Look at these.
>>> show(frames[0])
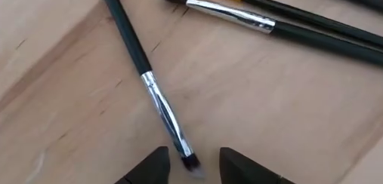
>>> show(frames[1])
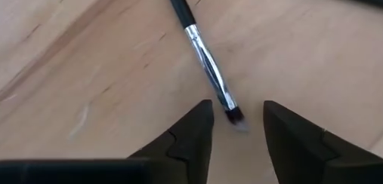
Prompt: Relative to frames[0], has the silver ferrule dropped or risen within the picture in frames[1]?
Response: risen

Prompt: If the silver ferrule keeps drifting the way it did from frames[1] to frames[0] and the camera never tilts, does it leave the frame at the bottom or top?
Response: bottom

